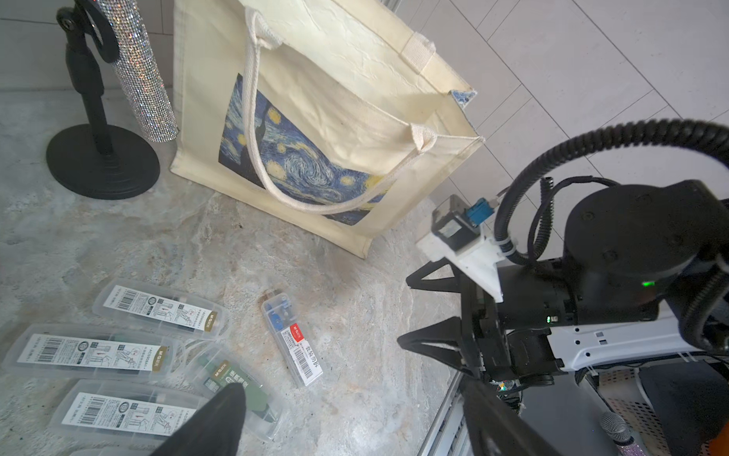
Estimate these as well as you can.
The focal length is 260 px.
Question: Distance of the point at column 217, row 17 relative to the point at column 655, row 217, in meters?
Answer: 0.363 meters

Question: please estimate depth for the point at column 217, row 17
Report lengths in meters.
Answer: 0.245 meters

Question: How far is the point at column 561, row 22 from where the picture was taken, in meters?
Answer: 0.552 meters

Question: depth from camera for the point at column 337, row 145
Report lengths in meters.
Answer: 0.288 meters

